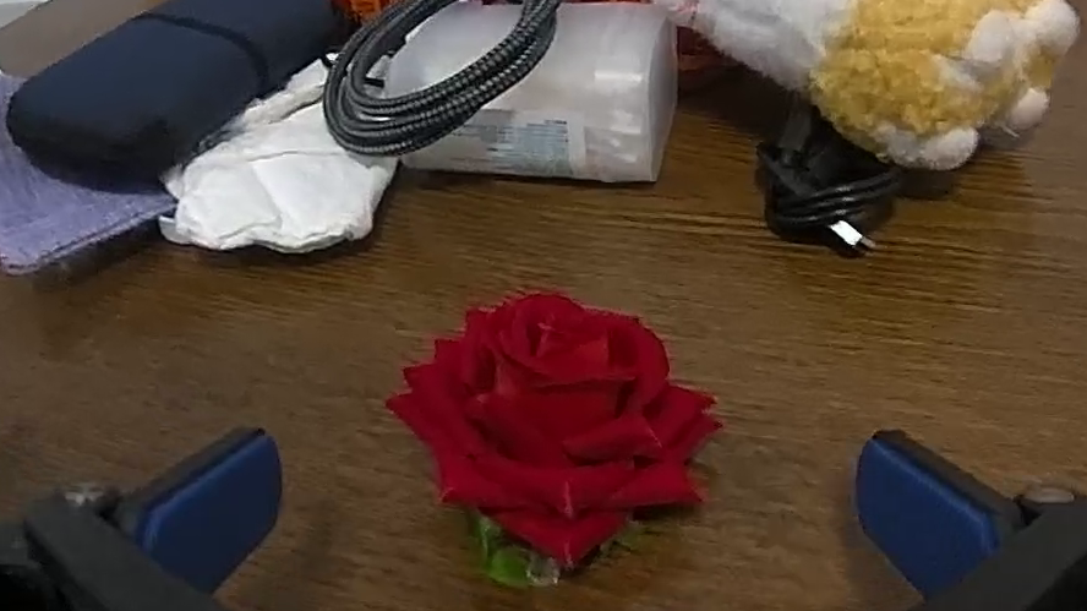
(1) With pixel rows counted downward from the top edge, which has the larger row number, the white toy at (922, 54) or the red rose at (555, 424)?
Solution: The red rose.
(2) Moving leftward in the image from the red rose at (555, 424), is the gripper heading toward or away from the white toy at (922, 54)?
Solution: Away from.
(3) If the white toy at (922, 54) were turned to face the red rose at (555, 424), would it be facing to the left or right in the photo?
Solution: Left.
